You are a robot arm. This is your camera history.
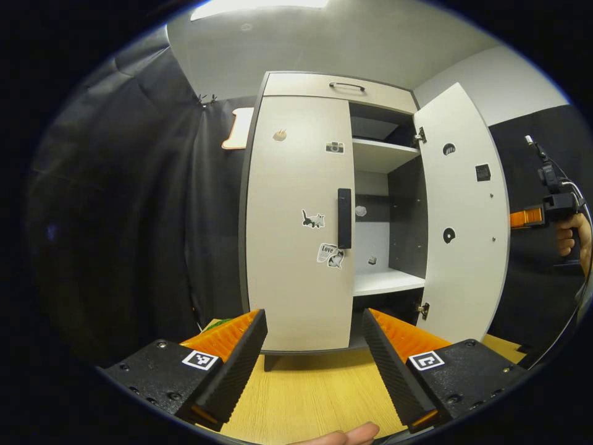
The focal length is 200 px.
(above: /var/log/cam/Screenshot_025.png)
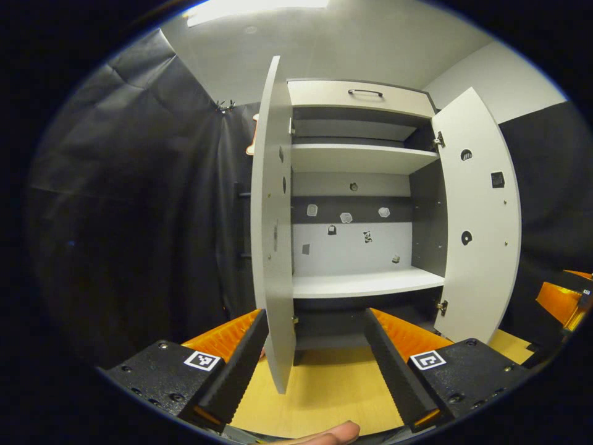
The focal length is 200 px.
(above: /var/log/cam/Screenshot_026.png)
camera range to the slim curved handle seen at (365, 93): 47.4 centimetres
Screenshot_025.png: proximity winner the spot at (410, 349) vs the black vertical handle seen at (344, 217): the spot at (410, 349)
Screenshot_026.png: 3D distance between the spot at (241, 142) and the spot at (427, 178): 87.2 centimetres
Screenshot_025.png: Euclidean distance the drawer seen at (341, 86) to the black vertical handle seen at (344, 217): 47.7 centimetres
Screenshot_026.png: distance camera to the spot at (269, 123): 26.6 centimetres
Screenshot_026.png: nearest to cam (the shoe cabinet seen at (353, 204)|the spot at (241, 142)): the shoe cabinet seen at (353, 204)
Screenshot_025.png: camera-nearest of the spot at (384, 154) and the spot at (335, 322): the spot at (335, 322)
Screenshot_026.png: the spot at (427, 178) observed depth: 56.9 centimetres
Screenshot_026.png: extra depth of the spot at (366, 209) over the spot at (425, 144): 22.1 centimetres
